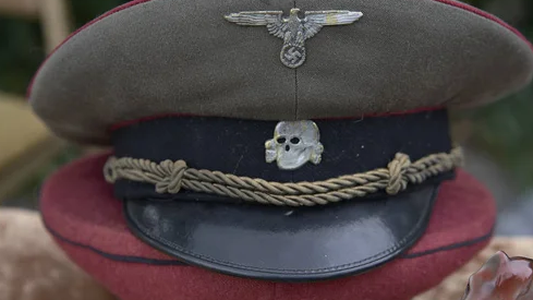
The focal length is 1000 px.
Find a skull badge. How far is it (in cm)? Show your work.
Position in the image: (294, 144)
Edge pixels: (266, 153), (319, 136)
Apparent size = √((319 - 266)² + (153 - 136)²) = 56 px
True size ≈ 2.9 cm
Distance = focal length × true size / apparent size = 1000 × 2.9 / 56 = 51.8 cm
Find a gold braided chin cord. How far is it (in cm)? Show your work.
Position in the image: (280, 190)
Edge pixels: (107, 180), (460, 164)
Apparent size = √((460 - 107)² + (180 - 164)²) = 353 px
True size ≈ 18.6 cm
Distance = focal length × true size / apparent size = 1000 × 18.6 / 353 = 52.7 cm
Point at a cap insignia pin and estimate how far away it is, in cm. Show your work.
Position in the image: (293, 27)
Edge pixels: (227, 20), (362, 15)
Apparent size = √((362 - 227)² + (20 - 15)²) = 135 px
True size ≈ 6.6 cm
Distance = focal length × true size / apparent size = 1000 × 6.6 / 135 = 48.9 cm
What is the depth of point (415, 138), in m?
0.56
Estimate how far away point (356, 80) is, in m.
0.51
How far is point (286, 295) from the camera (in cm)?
51.8
